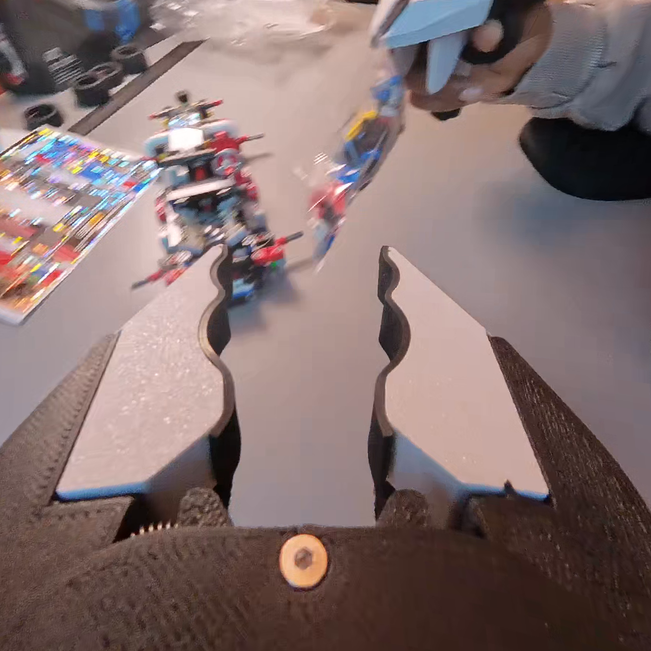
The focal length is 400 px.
**camera to the shiny sticker sheet at (21, 219) distance pls
Use meters. Answer in a sentence.**
That's 0.335 m.

**How much distance separates the camera from the spot at pixel (195, 123) (meters)? Tell me briefly.**
Estimated at 0.304 m.

**How far apart, point to point, are the spot at pixel (102, 566) and the half-built lego model at (206, 203) (meters)? Tell me briefly.**
About 0.292 m.

**What's the spatial distance between the spot at pixel (195, 123) and the shiny sticker sheet at (21, 219) (meters)? Tell me briefly.**
Around 0.184 m.

**In this image, which is closer: the spot at pixel (15, 420) or the half-built lego model at (206, 203)? Answer in a sentence.**
That would be the spot at pixel (15, 420).

**Check whether the distance from the camera to the spot at pixel (189, 422) exceeds 0.041 m. Answer yes or no.**
Yes.

**Distance of the spot at pixel (86, 334) relative to the spot at pixel (15, 420) (meters)? Tell me briefly.**
~0.066 m

